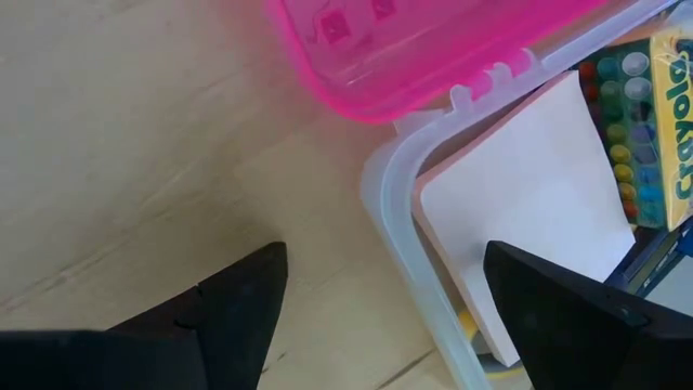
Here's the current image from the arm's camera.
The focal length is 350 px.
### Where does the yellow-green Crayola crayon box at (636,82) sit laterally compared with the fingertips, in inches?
right by 3.3 inches

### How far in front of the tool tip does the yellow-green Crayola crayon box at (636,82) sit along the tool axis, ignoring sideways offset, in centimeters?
2.5 centimeters

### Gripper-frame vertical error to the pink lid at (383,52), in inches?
up by 2.4 inches

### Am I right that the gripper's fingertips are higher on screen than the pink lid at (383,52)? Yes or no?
no

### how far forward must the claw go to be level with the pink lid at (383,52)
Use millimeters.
19 millimeters

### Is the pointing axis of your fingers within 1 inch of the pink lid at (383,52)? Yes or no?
no

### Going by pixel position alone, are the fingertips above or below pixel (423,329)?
above

